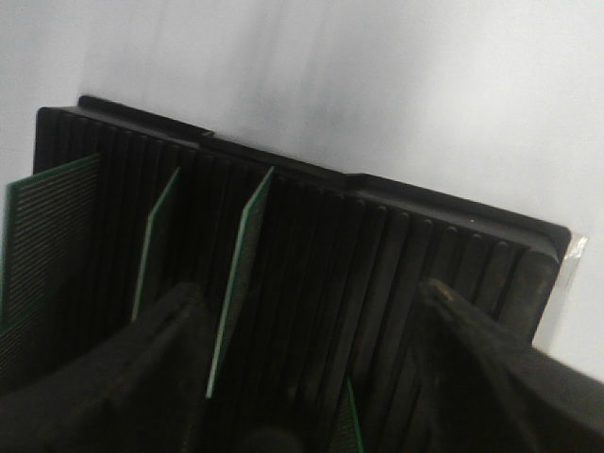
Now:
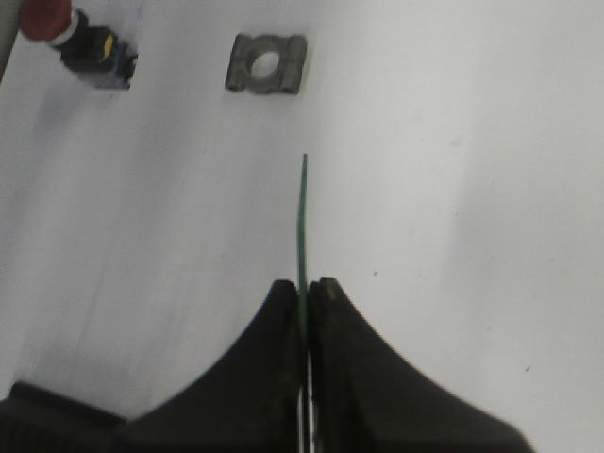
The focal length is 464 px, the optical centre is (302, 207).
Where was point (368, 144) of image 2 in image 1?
out of view
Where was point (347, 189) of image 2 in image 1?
out of view
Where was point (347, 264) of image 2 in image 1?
out of view
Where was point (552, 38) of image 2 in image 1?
out of view
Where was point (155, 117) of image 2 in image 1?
out of view
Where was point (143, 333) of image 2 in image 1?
[228, 38]
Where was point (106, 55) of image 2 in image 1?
out of view
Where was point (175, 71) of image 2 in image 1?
out of view
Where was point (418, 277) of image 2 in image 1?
out of view
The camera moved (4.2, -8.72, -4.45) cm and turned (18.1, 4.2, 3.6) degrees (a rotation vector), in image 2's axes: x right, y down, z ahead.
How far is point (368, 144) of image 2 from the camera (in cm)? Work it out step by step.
Same point in image 1: out of view, so can't triangulate
Depth by eye: about 29.4 cm
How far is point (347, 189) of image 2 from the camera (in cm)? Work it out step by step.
Same point in image 1: out of view, so can't triangulate
Depth by eye: about 29.1 cm
